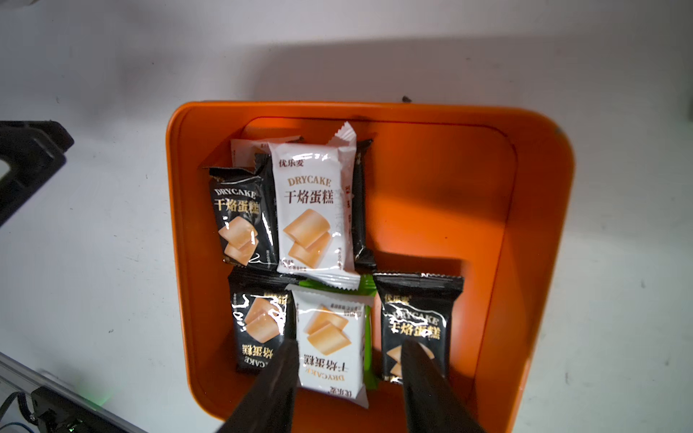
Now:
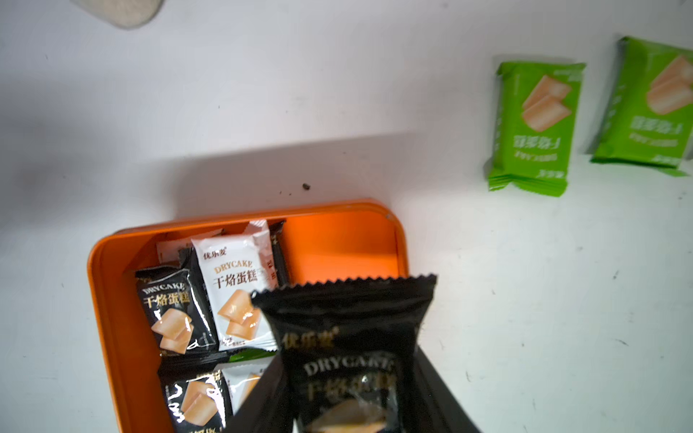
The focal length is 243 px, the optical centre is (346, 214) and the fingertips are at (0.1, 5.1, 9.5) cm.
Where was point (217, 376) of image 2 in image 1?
[283, 300]
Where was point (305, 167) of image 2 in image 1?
[406, 69]
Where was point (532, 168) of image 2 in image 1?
out of view
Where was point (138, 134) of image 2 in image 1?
[225, 18]
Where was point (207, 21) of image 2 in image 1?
out of view
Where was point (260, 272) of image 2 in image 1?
[338, 195]
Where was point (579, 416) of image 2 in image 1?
out of view
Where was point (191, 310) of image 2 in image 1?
[258, 223]
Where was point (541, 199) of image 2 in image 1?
out of view
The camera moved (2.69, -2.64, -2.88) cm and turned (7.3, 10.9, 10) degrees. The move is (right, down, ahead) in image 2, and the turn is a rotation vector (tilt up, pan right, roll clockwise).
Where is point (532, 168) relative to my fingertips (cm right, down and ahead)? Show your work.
Match in image 1: out of view, so can't triangulate
Estimated depth ≈ 16.0 cm
Right of the camera ≈ 12.3 cm
Down from the camera ≈ -2.8 cm
Offset = (right, down, depth) - fingertips = (12.3, -2.8, 16.0) - (0.1, 5.1, 9.5) = (12.2, -7.9, 6.5) cm
Between the fingers? no
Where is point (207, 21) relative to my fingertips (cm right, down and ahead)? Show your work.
Match in image 1: out of view, so can't triangulate
Estimated depth ≈ 17.7 cm
Right of the camera ≈ -10.1 cm
Down from the camera ≈ -13.2 cm
Offset = (right, down, depth) - fingertips = (-10.1, -13.2, 17.7) - (0.1, 5.1, 9.5) = (-10.2, -18.3, 8.2) cm
Between the fingers? no
